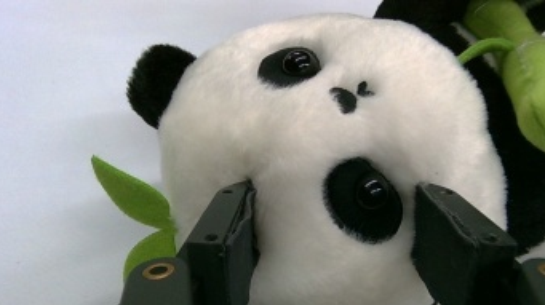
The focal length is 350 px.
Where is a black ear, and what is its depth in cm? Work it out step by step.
Location: (155, 79)
Opposite edges: (137, 113), (173, 47)
Span in pixels = √((173 - 137)² + (113 - 47)²) = 75 px
Actual span ≈ 2.8 cm
Depth = focal length × actual span / span in pixels = 350 × 2.8 / 75 = 13.1 cm
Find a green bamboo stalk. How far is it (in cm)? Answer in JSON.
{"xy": [537, 88], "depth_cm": 10.2}
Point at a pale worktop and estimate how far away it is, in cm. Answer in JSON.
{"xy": [37, 160], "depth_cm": 17.1}
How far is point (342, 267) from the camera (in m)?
0.089
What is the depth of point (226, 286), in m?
0.068
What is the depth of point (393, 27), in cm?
10.0
